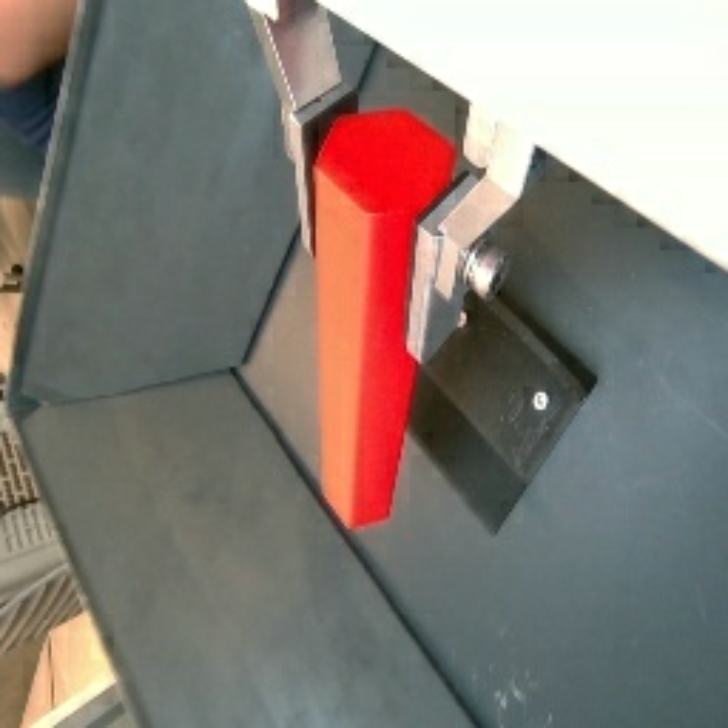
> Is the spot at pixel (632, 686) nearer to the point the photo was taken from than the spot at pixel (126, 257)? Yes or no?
yes
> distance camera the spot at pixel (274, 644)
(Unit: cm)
about 38.8 cm
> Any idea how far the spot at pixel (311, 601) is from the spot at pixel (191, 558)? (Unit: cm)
about 11.8 cm
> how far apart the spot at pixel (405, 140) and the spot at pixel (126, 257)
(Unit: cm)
about 39.0 cm
